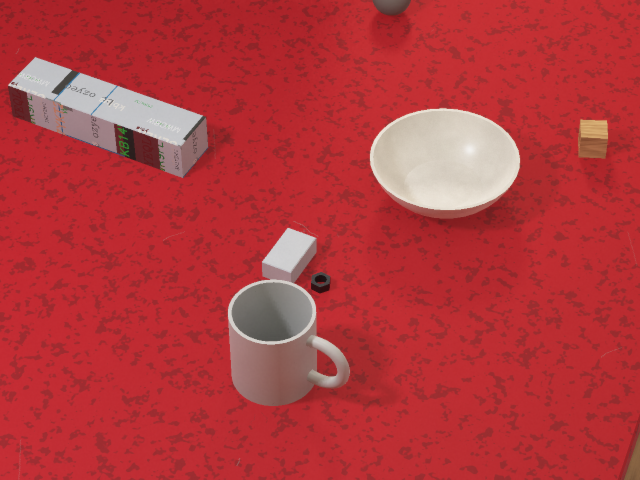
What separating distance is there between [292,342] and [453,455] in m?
0.16

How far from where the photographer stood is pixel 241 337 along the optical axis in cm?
151.9

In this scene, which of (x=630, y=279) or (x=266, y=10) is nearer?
(x=630, y=279)

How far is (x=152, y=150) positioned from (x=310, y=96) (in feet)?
0.58

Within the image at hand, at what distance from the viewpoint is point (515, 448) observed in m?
1.53

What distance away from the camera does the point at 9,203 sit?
68.35 inches

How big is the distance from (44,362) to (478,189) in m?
0.42

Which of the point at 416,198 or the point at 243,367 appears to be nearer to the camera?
the point at 243,367

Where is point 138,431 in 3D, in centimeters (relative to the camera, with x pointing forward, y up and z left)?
(154.7, -15.5, 14.7)

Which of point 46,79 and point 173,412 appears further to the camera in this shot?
point 46,79

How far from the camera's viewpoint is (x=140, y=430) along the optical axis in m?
1.55

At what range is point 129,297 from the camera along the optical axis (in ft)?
5.42

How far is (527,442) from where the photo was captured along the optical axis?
5.038 feet

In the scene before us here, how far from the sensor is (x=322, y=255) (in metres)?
1.69

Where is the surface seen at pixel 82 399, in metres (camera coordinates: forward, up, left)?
(1.571, -0.131, 0.195)

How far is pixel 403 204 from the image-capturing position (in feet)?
5.53

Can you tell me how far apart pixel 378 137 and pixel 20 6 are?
0.43 m
